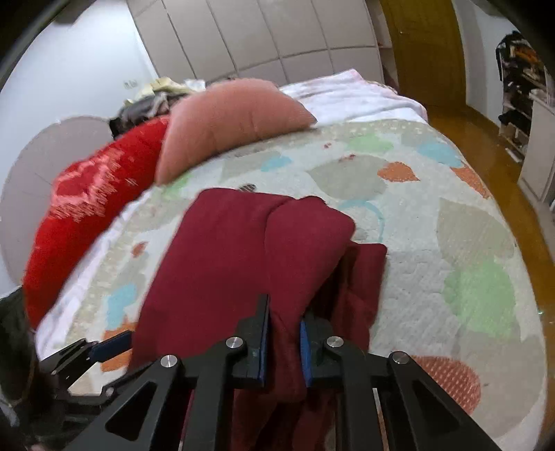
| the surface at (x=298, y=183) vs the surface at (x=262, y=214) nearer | The surface at (x=262, y=214) |
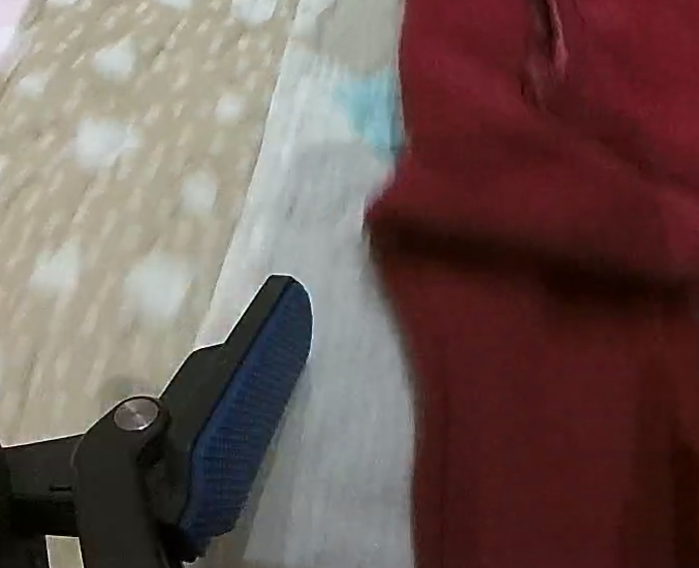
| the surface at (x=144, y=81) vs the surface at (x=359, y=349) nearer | The surface at (x=359, y=349) |
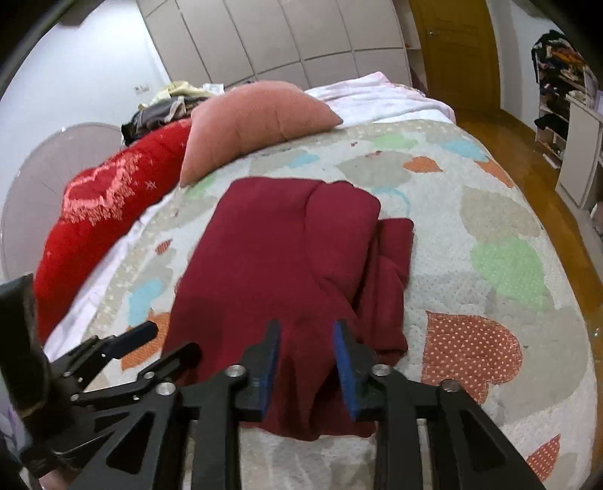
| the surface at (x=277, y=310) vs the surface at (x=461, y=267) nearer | The surface at (x=277, y=310) |
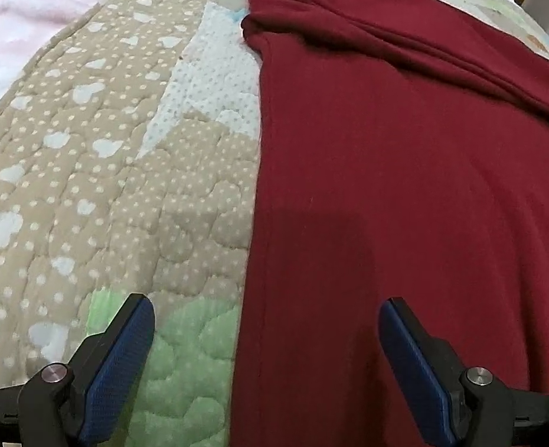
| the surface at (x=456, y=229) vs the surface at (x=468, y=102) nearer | The surface at (x=456, y=229) |
